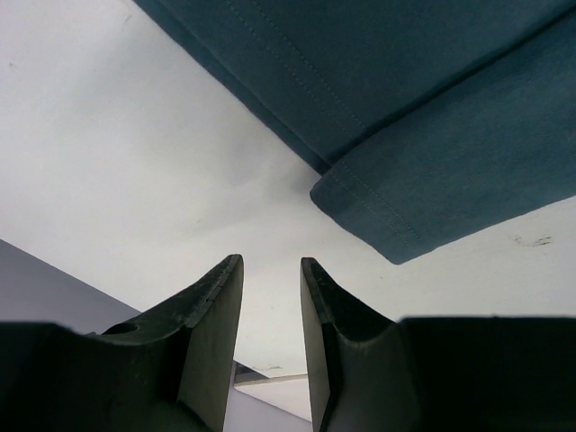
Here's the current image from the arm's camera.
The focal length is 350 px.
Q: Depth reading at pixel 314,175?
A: Around 157 mm
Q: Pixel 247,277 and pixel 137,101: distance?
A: Around 130 mm
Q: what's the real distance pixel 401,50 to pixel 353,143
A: Around 38 mm
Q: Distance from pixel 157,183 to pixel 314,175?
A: Around 77 mm
